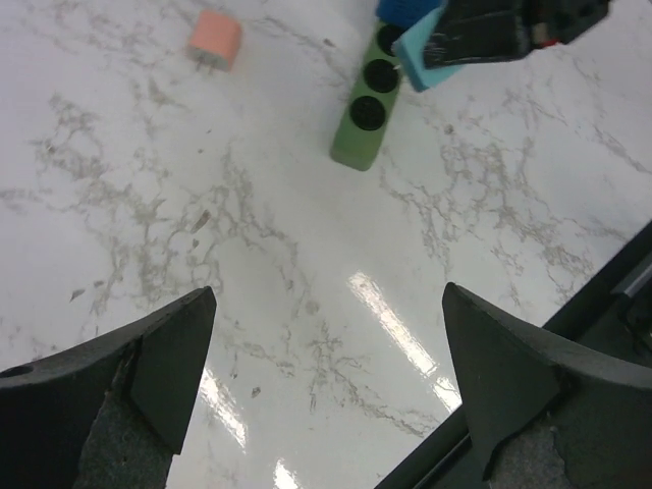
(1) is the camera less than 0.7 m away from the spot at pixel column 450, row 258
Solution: yes
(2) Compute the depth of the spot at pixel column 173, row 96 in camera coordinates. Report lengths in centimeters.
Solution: Depth: 39.9 cm.
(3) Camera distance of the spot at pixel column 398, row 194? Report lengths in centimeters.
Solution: About 42.0 cm from the camera.
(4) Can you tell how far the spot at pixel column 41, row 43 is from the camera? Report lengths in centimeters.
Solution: Estimated at 38.6 cm.
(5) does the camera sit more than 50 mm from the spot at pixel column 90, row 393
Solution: yes
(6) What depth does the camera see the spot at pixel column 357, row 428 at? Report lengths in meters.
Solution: Roughly 0.375 m from the viewpoint.
